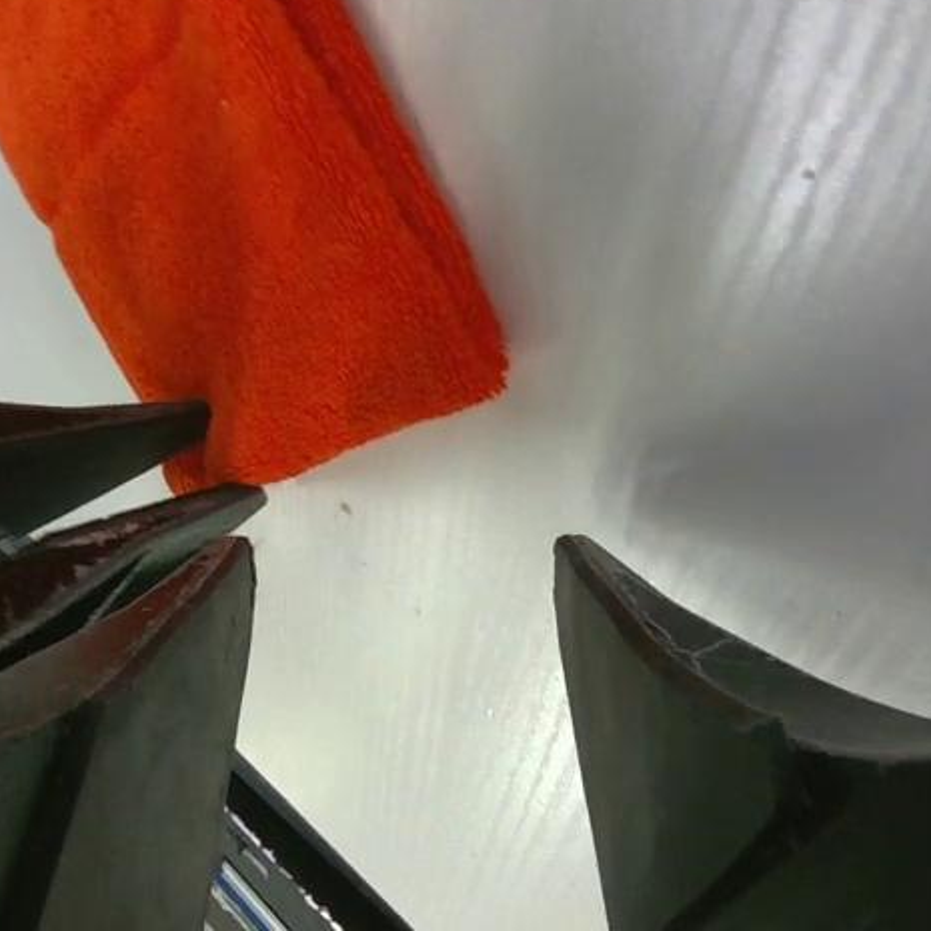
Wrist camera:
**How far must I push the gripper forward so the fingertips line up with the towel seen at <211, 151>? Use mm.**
83 mm

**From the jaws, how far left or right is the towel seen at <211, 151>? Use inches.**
1.6 in to the left

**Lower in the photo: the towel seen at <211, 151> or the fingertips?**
the fingertips

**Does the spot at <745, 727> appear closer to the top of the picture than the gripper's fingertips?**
no

